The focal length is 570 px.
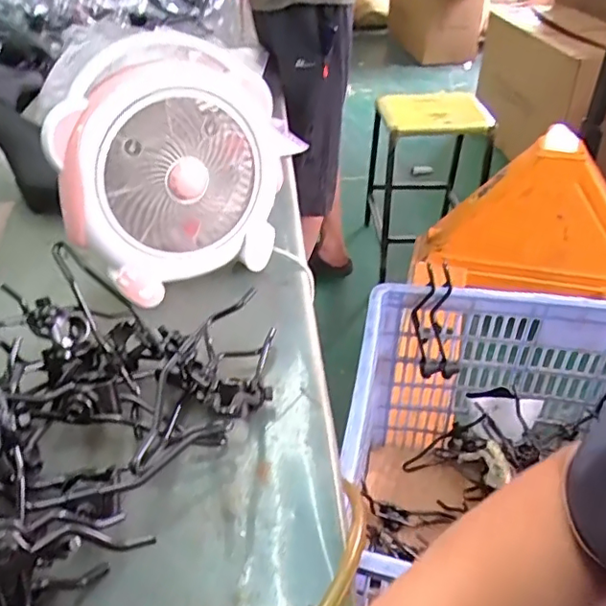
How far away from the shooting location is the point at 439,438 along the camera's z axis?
109.6 cm

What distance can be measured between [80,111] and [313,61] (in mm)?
807

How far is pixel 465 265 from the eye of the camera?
1.653 meters

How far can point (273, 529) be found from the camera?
45.8cm

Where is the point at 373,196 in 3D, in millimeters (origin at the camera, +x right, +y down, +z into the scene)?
(259, -392, 2086)

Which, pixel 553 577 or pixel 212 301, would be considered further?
pixel 212 301

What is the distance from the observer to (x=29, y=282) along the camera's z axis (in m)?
0.743

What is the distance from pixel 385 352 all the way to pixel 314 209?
640mm

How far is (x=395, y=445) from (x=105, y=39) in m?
0.911

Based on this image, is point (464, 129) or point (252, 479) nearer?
point (252, 479)

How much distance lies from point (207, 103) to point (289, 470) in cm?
38.2

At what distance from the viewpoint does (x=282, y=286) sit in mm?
698

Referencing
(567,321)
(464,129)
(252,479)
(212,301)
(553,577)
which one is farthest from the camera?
(464,129)

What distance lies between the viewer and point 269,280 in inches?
27.58

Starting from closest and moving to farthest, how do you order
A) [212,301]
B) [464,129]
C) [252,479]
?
[252,479] < [212,301] < [464,129]

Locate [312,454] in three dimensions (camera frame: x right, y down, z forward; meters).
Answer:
(0.008, 0.138, 0.517)

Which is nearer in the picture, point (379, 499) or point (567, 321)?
point (567, 321)

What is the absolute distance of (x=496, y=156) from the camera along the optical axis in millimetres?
2679

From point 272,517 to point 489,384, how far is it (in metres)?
0.653

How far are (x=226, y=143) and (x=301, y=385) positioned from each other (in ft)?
0.912

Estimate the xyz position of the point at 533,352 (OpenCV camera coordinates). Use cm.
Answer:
(38.7, 8.3, 95.4)

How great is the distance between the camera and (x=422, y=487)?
3.542 feet

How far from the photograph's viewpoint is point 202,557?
1.450ft
